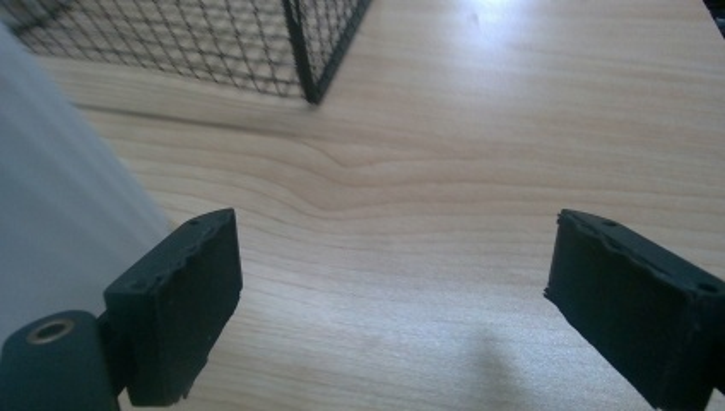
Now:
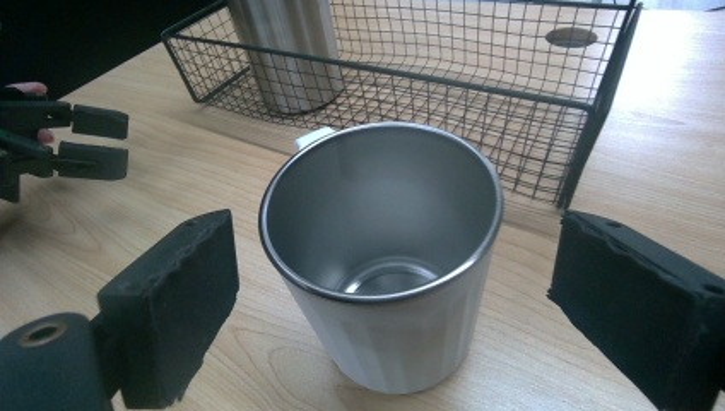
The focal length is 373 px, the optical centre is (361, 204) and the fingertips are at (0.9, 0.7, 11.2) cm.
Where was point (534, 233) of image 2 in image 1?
[278, 137]
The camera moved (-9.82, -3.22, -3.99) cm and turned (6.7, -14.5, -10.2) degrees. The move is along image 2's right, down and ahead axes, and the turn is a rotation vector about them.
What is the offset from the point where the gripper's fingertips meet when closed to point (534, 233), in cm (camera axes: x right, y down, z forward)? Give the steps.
Match in image 1: (278, 137)
Lens distortion: small
With the camera's turn undone = (278, 137) rotated by (-6.7, 14.5, 10.2) degrees = (383, 177)
Disparity in x = 383 - 534 = -151 px
Pixels from centre = 383 - 361 = 22 px
Depth = (focal length · move right - pixels from centre · move ahead) / disparity = (373 · (-9.82) - 22 · (-3.99)) / (-151) = (-3662.86 - (-87.78)) / (-151) = -3575.08 / (-151) = 23.7 cm
Right of the camera = (x - centre x) · depth / focal length = (534 - 361) · 23.7 / 373 = 11.0 cm
Down from the camera = (y - centre y) · depth / focal length = (233 - 204) · 23.7 / 373 = 1.8 cm
From the fingertips = (right, down, depth) - fingertips = (11.0, 1.8, 23.7) - (0.9, 0.7, 11.2) = (10.1, 1.1, 12.5) cm
Between the fingers? no
